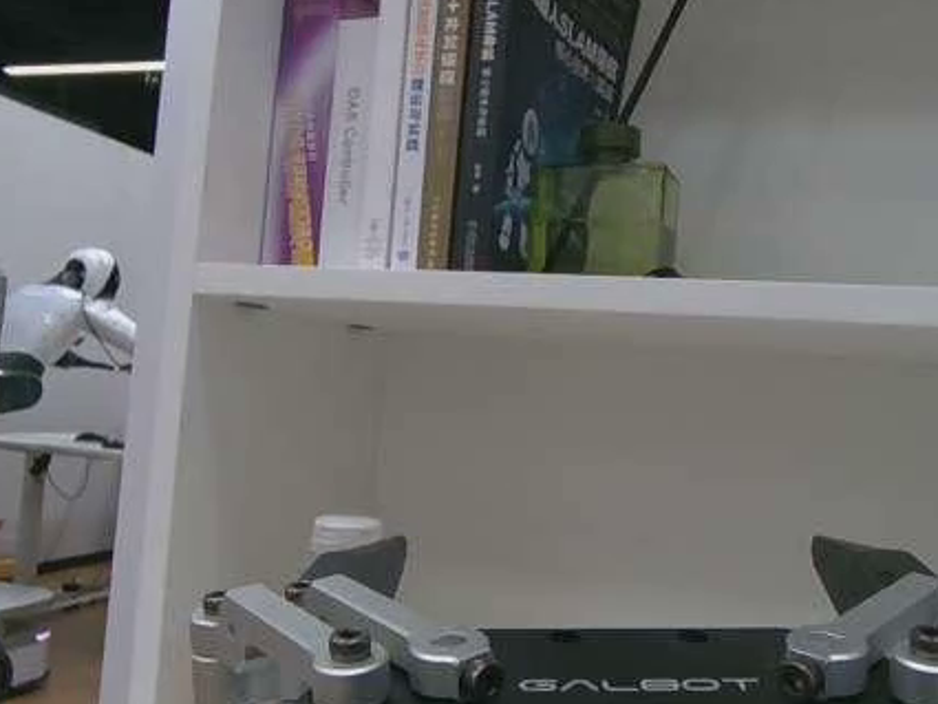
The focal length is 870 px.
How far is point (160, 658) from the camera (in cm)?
49.5
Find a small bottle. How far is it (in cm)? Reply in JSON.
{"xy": [603, 210], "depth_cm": 55.7}
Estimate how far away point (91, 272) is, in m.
2.932
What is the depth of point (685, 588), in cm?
64.9
